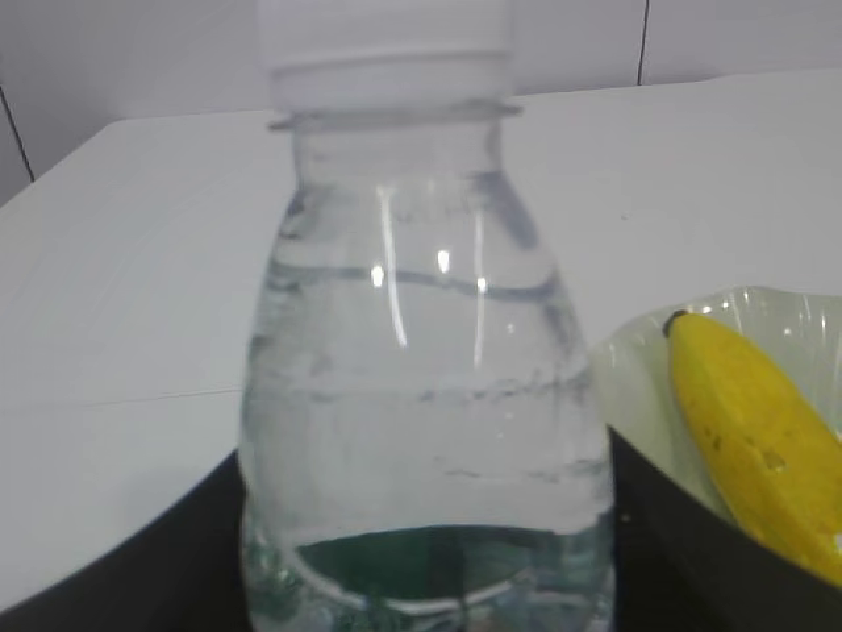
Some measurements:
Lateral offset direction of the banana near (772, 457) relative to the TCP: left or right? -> right
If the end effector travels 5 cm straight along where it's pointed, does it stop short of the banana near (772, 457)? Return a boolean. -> true
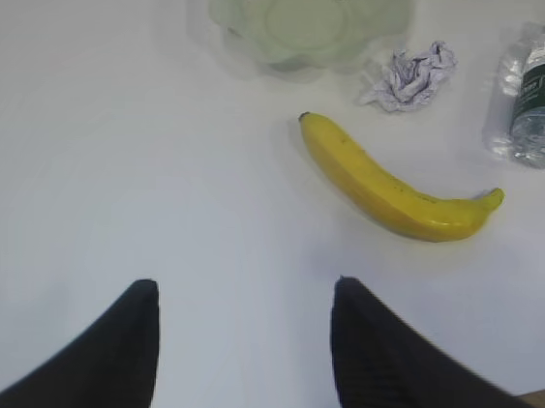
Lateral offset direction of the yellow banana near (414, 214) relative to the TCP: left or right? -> right
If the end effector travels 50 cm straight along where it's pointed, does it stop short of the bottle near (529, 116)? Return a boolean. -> false
